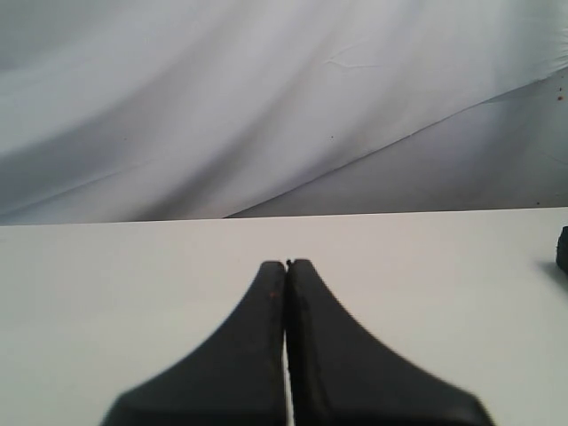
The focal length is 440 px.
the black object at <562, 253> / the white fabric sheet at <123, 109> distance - 30.4 in
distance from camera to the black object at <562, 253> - 19.7 in
